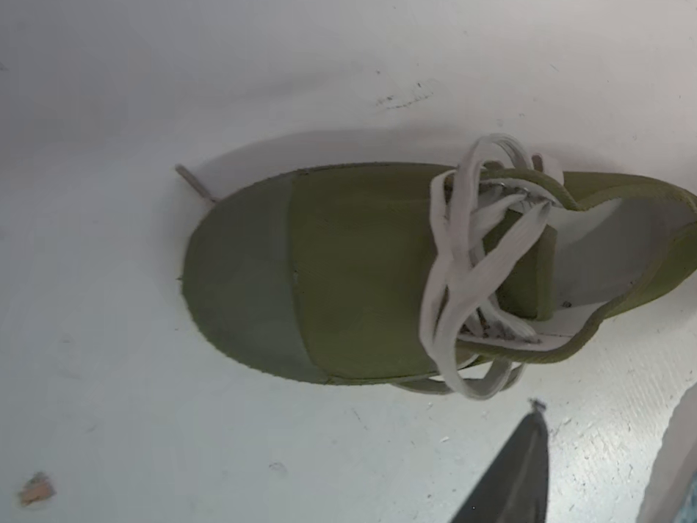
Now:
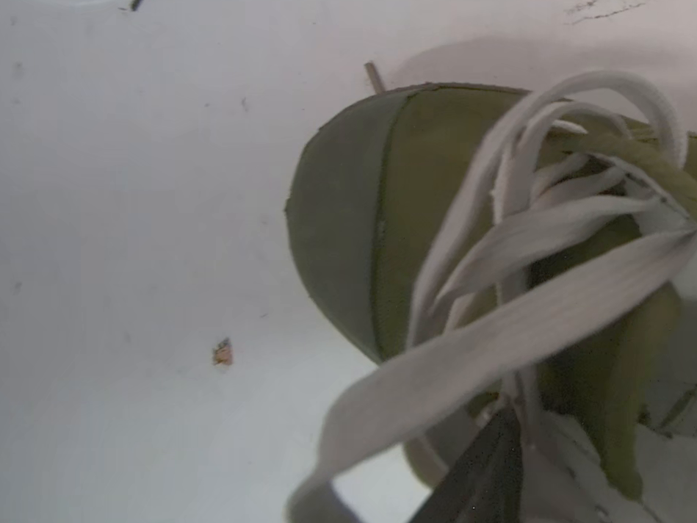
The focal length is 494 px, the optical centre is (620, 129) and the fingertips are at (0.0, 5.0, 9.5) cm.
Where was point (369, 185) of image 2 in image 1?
[279, 249]
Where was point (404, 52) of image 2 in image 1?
[213, 153]
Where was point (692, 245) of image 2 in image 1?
[547, 208]
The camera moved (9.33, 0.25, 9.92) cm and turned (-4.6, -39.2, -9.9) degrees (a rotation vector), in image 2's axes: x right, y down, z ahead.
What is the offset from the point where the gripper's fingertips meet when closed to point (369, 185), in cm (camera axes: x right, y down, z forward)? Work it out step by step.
In image 1: (279, 249)
Lens distortion: small
With the camera's turn undone = (279, 249) rotated by (4.6, 39.2, 9.9) degrees = (651, 167)
Shift in x = 651 − 369 = 282 px
Pixels from centre = 651 − 620 = 31 px
Depth = (focal length × move right − pixels from centre × move ahead) ÷ shift = (494 × 9.33 − 31 × 9.92) ÷ 282 = (4609.02 − 307.52) ÷ 282 = 4301.5 ÷ 282 = 15.3 cm
Right of the camera = (x − centre x) × depth ÷ focal length = (369 − 620) × 15.3 ÷ 494 = -7.8 cm
Down from the camera = (y − centre y) × depth ÷ focal length = (185 − 129) × 15.3 ÷ 494 = 1.7 cm
Offset = (right, down, depth) − fingertips = (-7.8, 1.7, 15.3) − (0.0, 5.0, 9.5) = (-7.8, -3.3, 5.8) cm
Between the fingers? no
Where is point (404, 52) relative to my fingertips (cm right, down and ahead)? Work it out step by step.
In image 1: (213, 153)
Lens distortion: small
With the camera's turn undone = (213, 153) rotated by (4.6, 39.2, 9.9) degrees = (620, 82)
Shift in x = 620 − 404 = 216 px
Pixels from centre = 620 − 620 = 0 px
Depth = (focal length × move right − pixels from centre × move ahead) ÷ shift = (494 × 9.33 − 0 × 9.92) ÷ 216 = (4609.02 − 0) ÷ 216 = 4609.02 ÷ 216 = 21.3 cm
Right of the camera ≈ -9.4 cm
Down from the camera ≈ -3.1 cm
Offset = (right, down, depth) − fingertips = (-9.4, -3.1, 21.3) − (0.0, 5.0, 9.5) = (-9.4, -8.1, 11.8) cm
Between the fingers? no
